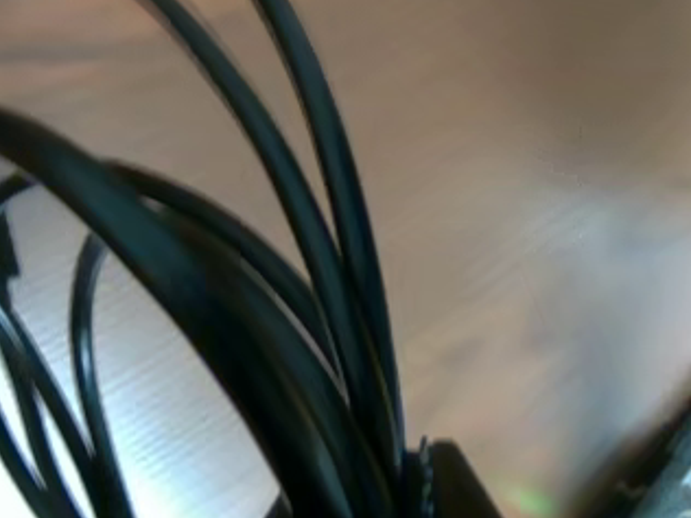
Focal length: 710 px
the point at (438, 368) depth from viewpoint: 13 in
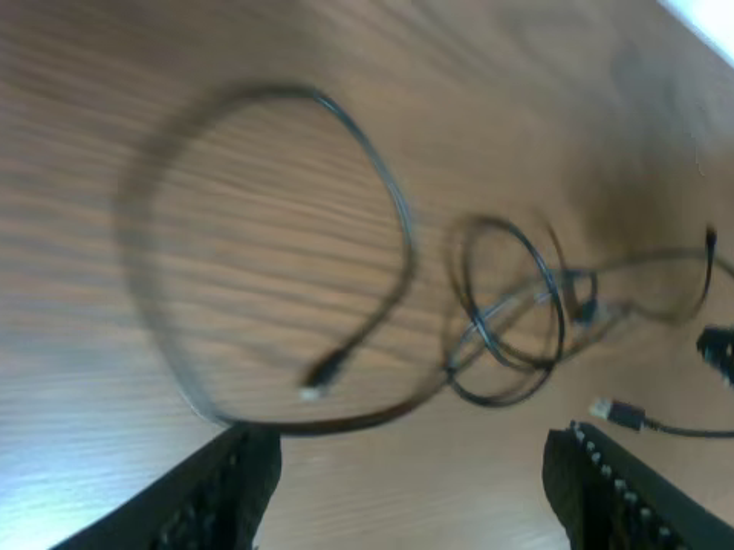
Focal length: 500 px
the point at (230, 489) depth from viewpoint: 3 in
